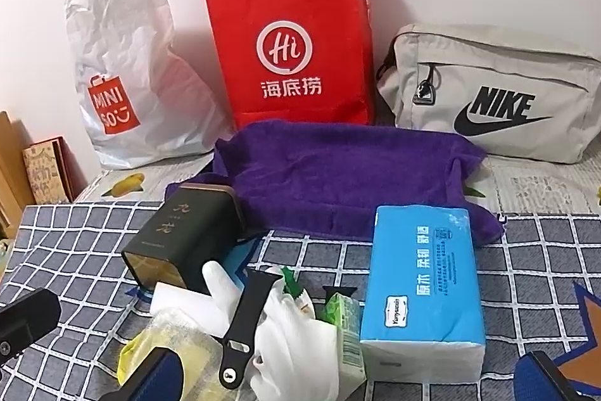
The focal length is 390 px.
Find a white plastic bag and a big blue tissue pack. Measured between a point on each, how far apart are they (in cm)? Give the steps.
White plastic bag: at (145, 107), depth ≈ 50.8 cm
Big blue tissue pack: at (423, 327), depth ≈ 25.9 cm
Gap in the image plane ≈ 44.3 cm
Depth gap = 50.8 - 25.9 = 24.9 cm
Distance = sqrt(gap in the image plane^2 + depth gap^2) = sqrt(44.3^2 + 24.9^2) = 50.8 cm
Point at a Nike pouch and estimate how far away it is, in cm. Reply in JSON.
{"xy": [522, 95], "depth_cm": 48.8}
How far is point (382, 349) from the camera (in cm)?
26.2
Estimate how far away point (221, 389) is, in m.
0.26
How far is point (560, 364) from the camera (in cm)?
27.5
